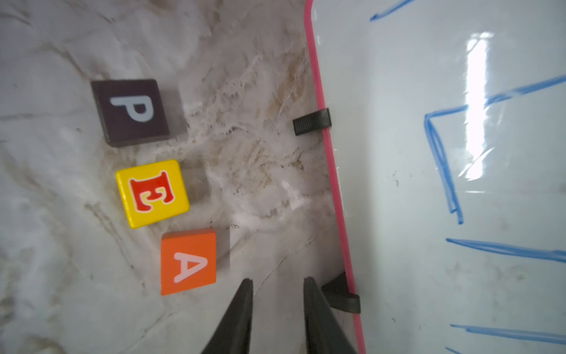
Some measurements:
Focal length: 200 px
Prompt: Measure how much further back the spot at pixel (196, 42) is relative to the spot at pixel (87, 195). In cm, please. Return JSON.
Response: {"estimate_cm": 3.0}

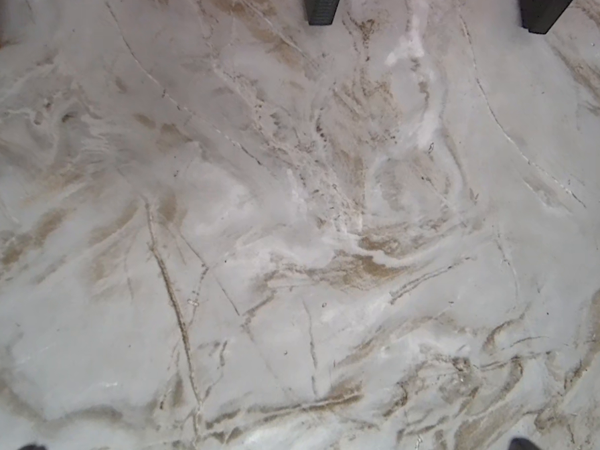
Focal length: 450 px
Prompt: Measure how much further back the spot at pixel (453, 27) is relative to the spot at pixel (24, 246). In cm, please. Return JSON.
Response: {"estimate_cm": 6.9}

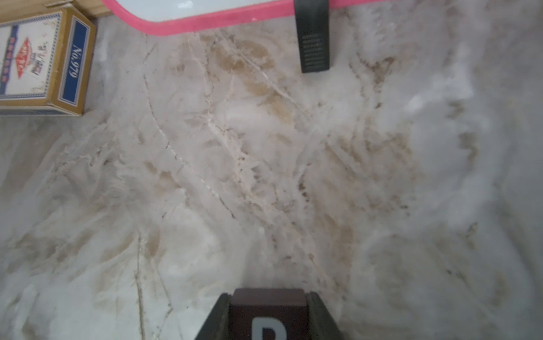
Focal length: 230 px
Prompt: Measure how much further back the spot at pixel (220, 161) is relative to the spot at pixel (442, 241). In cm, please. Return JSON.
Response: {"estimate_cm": 3.1}

